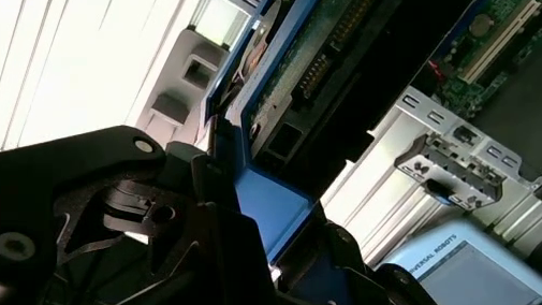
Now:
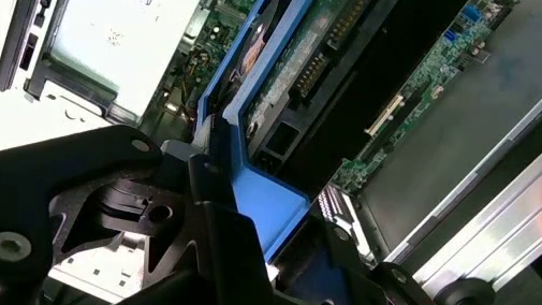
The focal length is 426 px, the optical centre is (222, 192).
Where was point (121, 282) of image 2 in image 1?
hidden
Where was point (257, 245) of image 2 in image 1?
on the gripper
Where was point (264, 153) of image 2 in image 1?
moved
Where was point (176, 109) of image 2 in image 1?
hidden
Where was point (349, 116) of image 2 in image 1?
moved
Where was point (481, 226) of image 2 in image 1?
out of view
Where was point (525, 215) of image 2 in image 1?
out of view
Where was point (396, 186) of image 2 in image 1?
[534, 102]
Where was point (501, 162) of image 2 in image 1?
out of view
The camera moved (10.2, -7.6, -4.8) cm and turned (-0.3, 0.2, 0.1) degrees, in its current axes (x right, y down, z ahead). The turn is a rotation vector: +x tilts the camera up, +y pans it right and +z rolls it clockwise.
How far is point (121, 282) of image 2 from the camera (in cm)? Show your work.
In image 1: hidden, so can't triangulate
Depth by eye ≈ 61.4 cm
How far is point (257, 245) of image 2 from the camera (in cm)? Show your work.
In image 1: it moves with the camera, so can't triangulate
Depth by eye ≈ 9.3 cm
